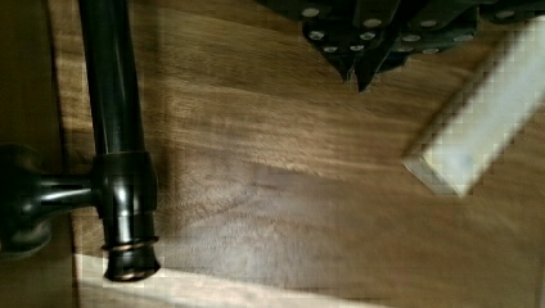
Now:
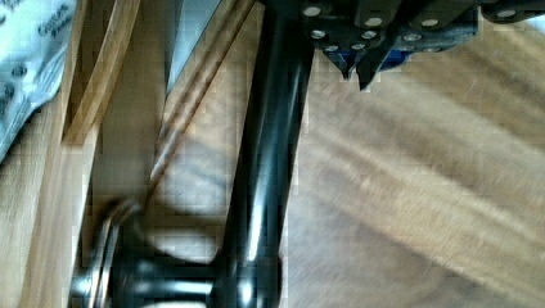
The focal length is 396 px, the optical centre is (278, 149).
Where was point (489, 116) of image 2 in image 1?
[254, 23]
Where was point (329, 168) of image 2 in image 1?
hidden
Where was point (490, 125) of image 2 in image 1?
[257, 30]
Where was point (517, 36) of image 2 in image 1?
out of view
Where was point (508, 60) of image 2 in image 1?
out of view
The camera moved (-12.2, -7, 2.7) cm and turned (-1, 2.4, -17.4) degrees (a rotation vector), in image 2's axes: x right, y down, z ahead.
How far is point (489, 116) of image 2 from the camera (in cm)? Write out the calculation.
In image 1: (254, 23)
Lens distortion: small
With the camera's turn undone = (254, 23) rotated by (1, -2.4, 17.4) degrees = (278, 11)
Parallax in x = 278 - 489 = -211 px
Pixels from centre = 278 - 278 = 0 px
Depth = (focal length · move right - pixels from centre · move ahead) / parallax = (396 · (-12.2) - 0 · 2.7) / (-211) = (-4831.2 - 0) / (-211) = -4831.2 / (-211) = 22.9 cm
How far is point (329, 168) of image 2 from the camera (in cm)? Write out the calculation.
In image 1: hidden, so can't triangulate
Depth ≈ 21.8 cm
